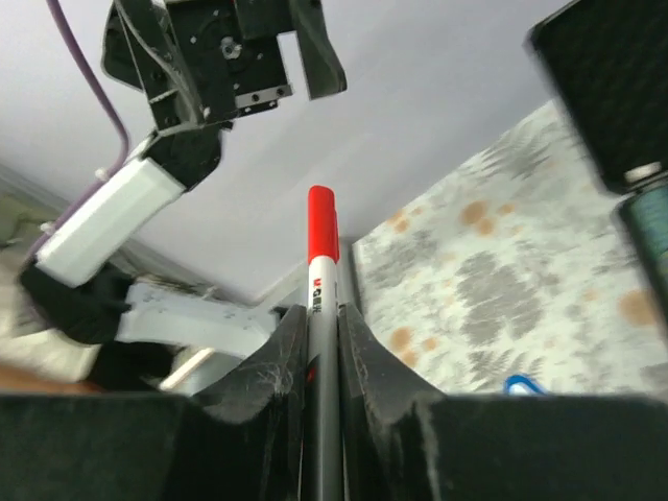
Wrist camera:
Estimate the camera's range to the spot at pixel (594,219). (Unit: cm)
54.0 cm.
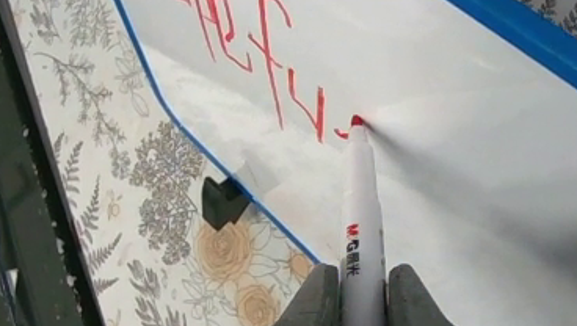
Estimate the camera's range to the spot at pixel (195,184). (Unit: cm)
40.7 cm.
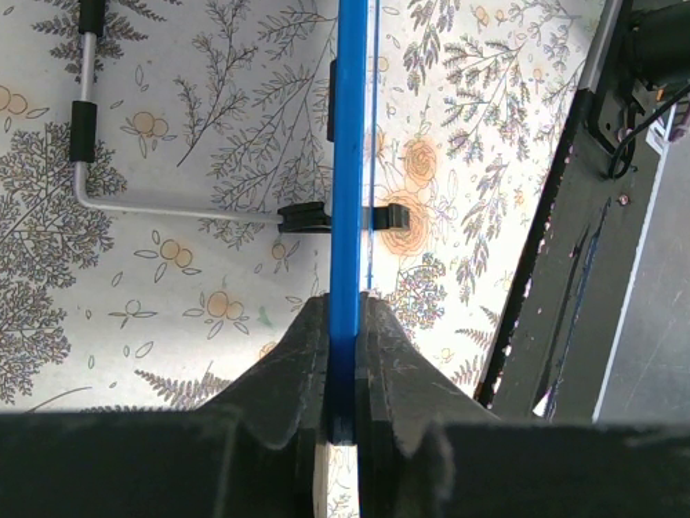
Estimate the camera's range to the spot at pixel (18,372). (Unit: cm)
25.3 cm.
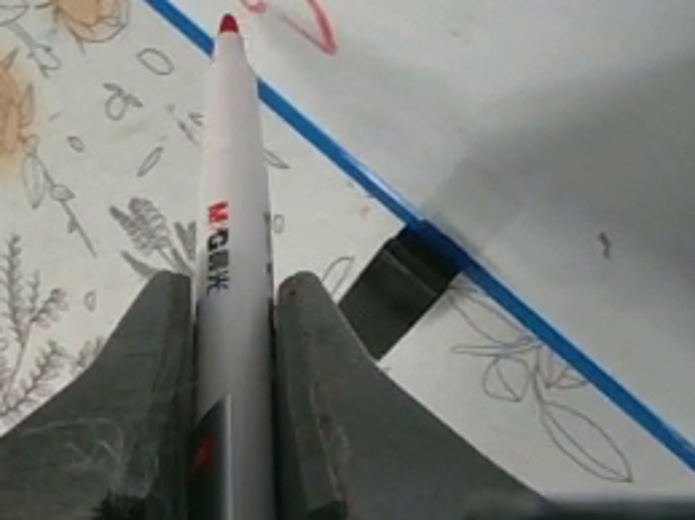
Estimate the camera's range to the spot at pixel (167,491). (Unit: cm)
9.6 cm.
